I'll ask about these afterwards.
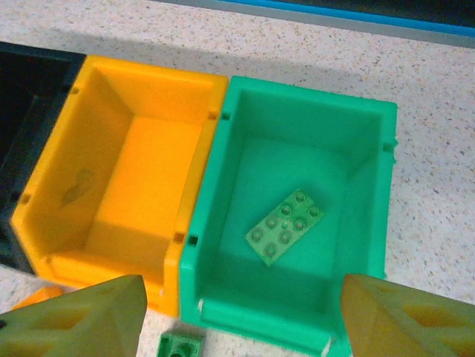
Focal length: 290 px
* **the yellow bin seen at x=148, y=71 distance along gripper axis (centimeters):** 17.1
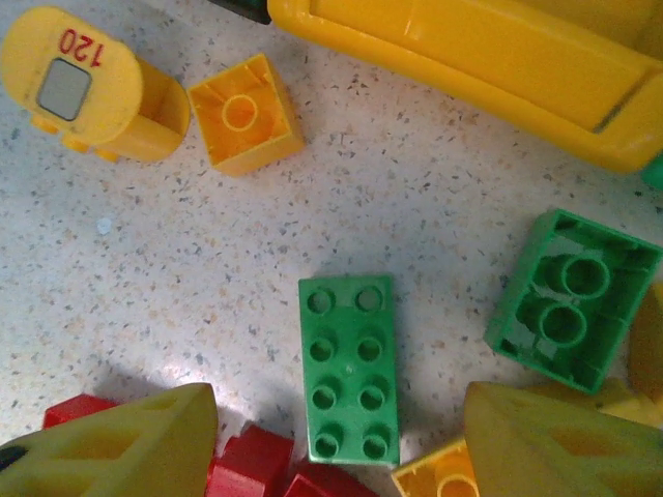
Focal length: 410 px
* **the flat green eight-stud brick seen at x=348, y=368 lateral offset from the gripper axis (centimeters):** right by 0.4
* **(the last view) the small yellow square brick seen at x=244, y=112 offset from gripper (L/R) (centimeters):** left by 3.3
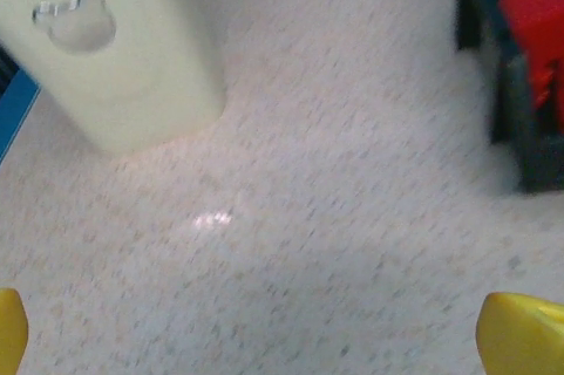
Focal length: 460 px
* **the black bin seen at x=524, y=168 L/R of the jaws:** right
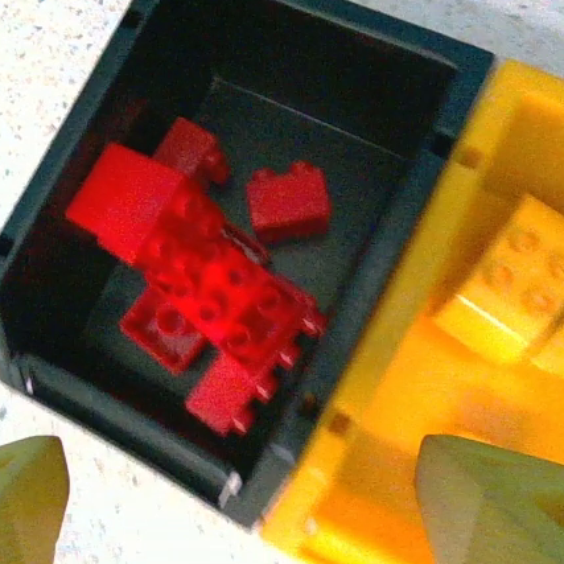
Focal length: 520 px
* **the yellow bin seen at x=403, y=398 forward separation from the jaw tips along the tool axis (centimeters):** 10.5
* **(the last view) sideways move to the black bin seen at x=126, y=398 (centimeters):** left by 4.4
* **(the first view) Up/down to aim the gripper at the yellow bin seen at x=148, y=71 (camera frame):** up
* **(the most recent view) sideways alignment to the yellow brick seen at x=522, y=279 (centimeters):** right by 10.1
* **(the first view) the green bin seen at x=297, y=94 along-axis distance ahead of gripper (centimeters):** 14.6
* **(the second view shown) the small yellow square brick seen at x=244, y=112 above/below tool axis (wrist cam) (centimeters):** up by 5.3
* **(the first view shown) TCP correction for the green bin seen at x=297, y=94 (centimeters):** right by 4.0 / up by 3.6
